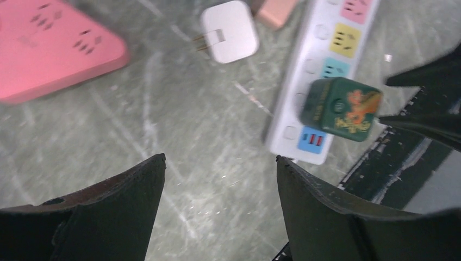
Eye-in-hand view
Query: Give your best guess for how wide the dark green cube-shaped plug is. Tell me briefly.
Result: 7.0 cm wide.
Query: Distance from camera: which is greater, the dark green cube-shaped plug or the white adapter seen at [226, 19]? Tell me briefly.
Result: The white adapter is the farther one.
Query: the depth at the pink adapter seen at [60, 49]? Tell me briefly.
Result: Roughly 23.0 cm from the viewpoint.
